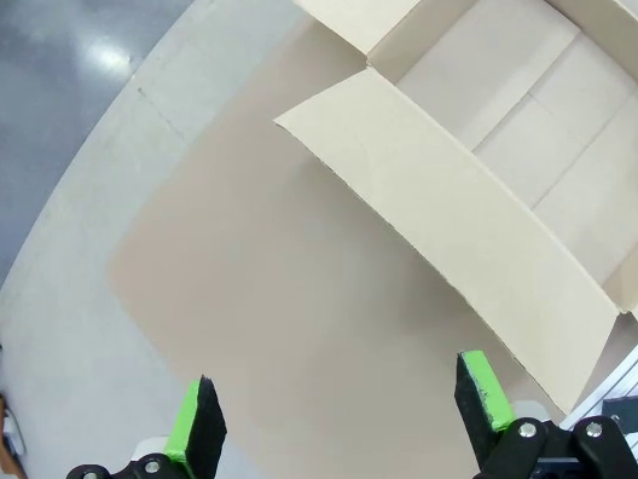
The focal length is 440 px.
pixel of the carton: (462, 206)
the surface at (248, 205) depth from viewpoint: 55.4 centimetres
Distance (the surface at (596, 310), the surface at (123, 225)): 171.1 centimetres
